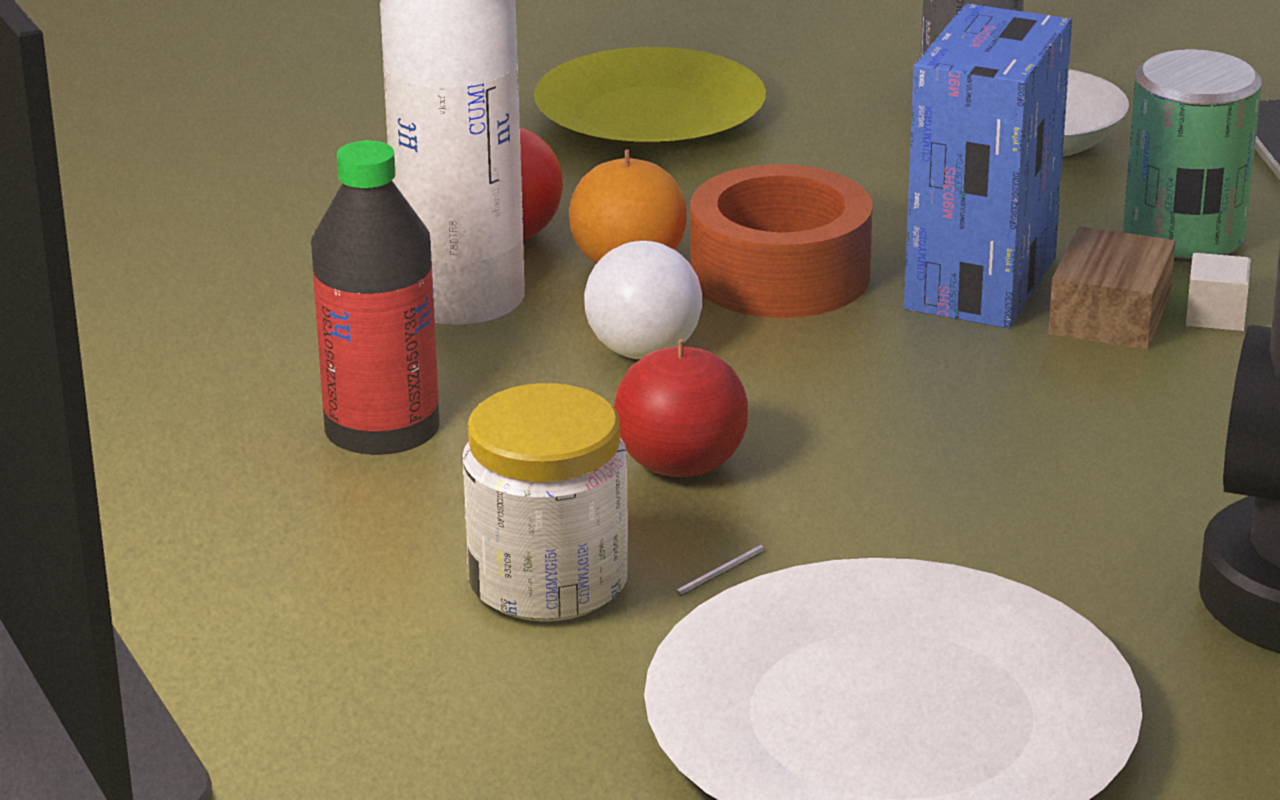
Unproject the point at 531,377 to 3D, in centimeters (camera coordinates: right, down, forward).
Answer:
(-6.1, -1.3, 166.5)

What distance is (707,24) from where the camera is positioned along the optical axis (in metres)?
2.106

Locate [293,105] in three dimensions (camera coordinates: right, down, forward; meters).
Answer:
(-0.233, -0.198, 1.991)

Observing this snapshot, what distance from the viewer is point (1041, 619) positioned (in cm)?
142.9

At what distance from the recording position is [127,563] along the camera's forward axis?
1.502 m

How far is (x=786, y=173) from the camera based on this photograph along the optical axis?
5.845 ft

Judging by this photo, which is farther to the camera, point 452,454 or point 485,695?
point 452,454

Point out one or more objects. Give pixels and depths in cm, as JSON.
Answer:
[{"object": "block", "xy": [1111, 287], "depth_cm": 167.6}]

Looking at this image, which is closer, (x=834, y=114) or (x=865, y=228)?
(x=865, y=228)

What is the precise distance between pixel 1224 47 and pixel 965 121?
472 mm

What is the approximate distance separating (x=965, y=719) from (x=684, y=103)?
2.322ft

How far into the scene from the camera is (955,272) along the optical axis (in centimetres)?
170.5

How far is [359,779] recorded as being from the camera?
134.4 centimetres

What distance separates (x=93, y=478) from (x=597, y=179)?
29.35 inches

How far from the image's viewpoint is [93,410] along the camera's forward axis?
163.7 centimetres

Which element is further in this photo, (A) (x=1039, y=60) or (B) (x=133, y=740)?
(A) (x=1039, y=60)

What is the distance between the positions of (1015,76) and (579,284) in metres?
0.296

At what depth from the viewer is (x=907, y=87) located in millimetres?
2008
